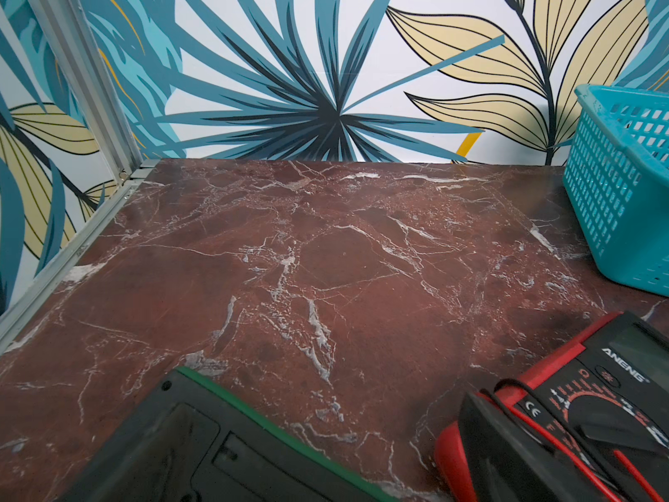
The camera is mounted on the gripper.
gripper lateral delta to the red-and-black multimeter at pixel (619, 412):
right 159mm
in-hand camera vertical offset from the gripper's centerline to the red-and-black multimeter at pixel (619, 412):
down 53mm
